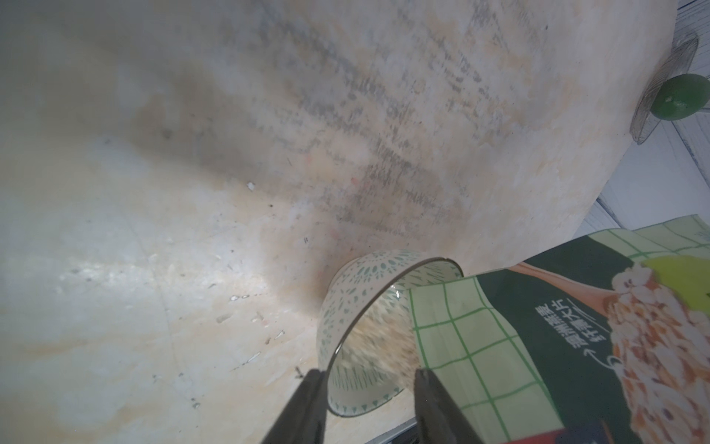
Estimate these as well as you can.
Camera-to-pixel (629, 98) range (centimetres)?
38.8

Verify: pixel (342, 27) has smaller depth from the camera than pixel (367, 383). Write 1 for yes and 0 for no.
1

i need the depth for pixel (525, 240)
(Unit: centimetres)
38.8

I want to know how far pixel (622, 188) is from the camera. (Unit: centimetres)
53.0

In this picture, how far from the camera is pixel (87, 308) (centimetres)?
10.7

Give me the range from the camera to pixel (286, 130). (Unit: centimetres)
12.3

